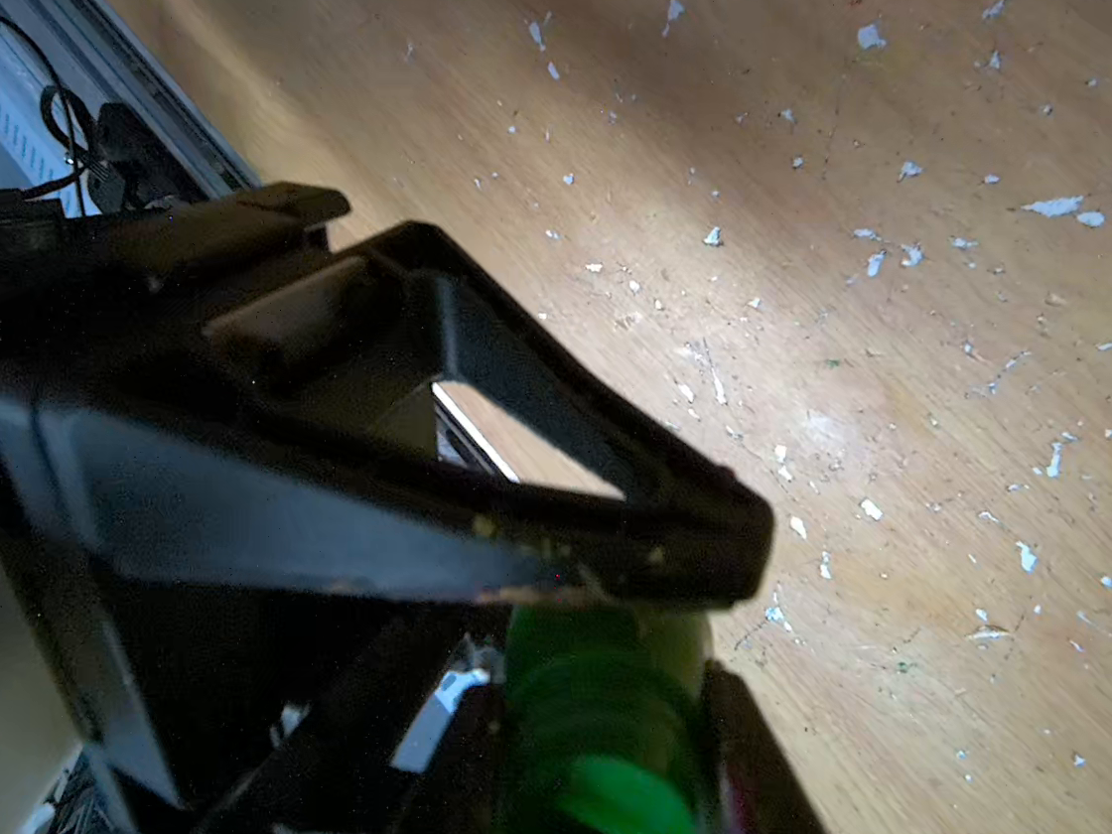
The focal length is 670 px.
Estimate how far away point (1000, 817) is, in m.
0.252
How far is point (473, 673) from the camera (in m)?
0.214
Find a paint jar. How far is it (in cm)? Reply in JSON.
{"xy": [606, 778], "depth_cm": 7.1}
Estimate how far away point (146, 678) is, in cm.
9.5
